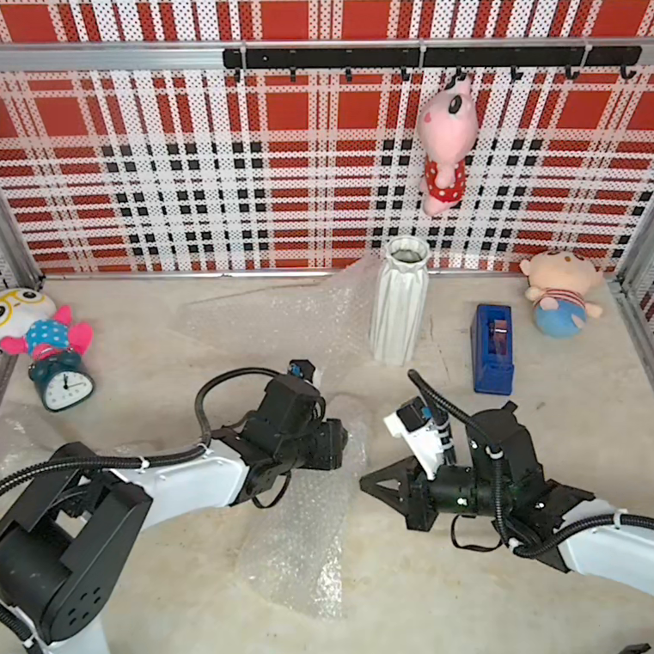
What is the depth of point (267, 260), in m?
1.274
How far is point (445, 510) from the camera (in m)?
0.779
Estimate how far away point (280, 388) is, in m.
0.735
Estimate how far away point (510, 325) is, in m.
1.084
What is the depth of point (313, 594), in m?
0.812
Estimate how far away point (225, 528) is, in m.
0.919
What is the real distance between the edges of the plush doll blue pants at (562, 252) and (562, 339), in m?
0.163
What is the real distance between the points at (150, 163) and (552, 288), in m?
0.746
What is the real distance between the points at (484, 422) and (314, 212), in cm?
61.7
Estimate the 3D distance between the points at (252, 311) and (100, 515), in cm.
69.1
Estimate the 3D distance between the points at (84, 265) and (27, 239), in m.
0.117
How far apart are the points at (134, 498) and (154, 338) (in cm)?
67.2
